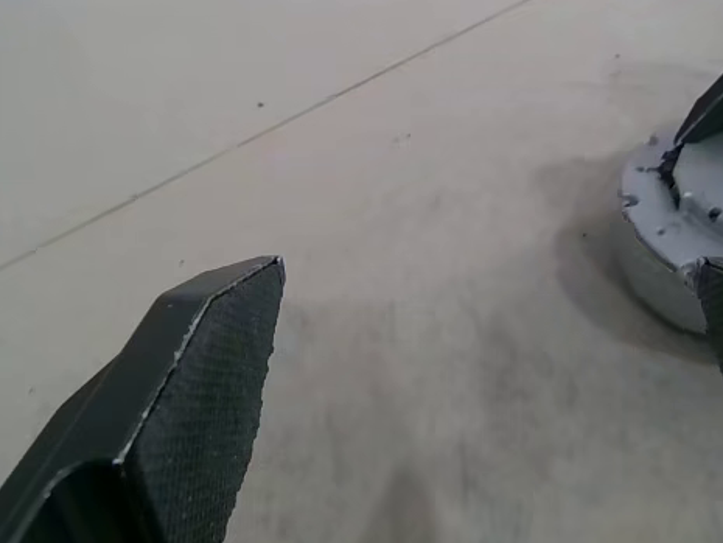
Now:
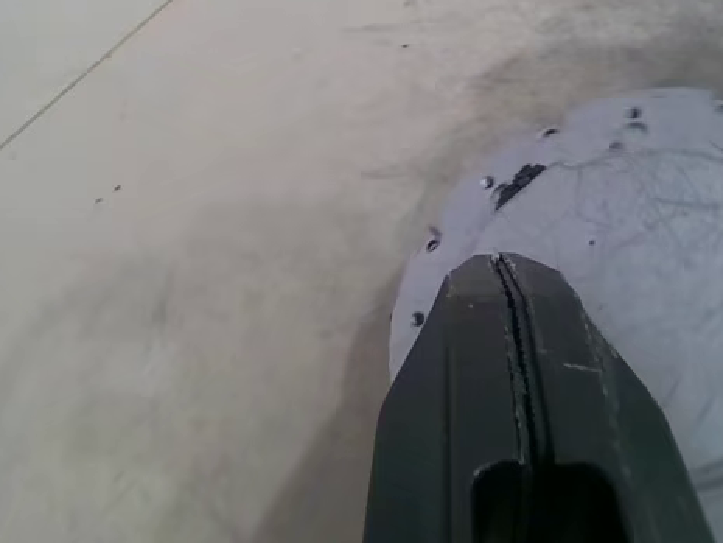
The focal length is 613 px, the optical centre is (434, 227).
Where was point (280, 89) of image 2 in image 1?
[520, 114]
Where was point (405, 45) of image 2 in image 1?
[608, 108]
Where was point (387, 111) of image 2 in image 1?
[591, 142]
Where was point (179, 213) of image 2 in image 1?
[447, 167]
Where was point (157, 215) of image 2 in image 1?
[432, 165]
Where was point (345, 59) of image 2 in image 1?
[567, 107]
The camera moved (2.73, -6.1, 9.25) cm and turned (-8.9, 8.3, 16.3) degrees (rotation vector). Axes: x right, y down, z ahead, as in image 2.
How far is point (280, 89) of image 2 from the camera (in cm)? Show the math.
In image 1: (520, 114)
Lens distortion: small
Corrected for the turn = (520, 114) rotated by (8.9, -8.3, -16.3) degrees = (383, 6)
Disparity in x = 383 - 280 = 103 px
Pixels from centre = 383 - 434 = -51 px
Depth = (focal length * move right - pixels from centre * move ahead) / disparity = (613 * 2.73 - (-51) * 9.25) / 103 = (1673.49 - (-471.75)) / 103 = 2145.24 / 103 = 20.8 cm
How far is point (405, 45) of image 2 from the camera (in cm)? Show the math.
In image 1: (608, 108)
Lens distortion: small
Corrected for the turn = (608, 108) rotated by (8.9, -8.3, -16.3) degrees = (468, -22)
Disparity in y = -22 - 45 = -67 px
Pixels from centre = -22 - 227 = -249 px
Depth = (focal length * move down - pixels from centre * move ahead) / disparity = (613 * (-6.1) - (-249) * 9.25) / (-67) = (-3739.3 - (-2303.25)) / (-67) = -1436.05 / (-67) = 21.4 cm
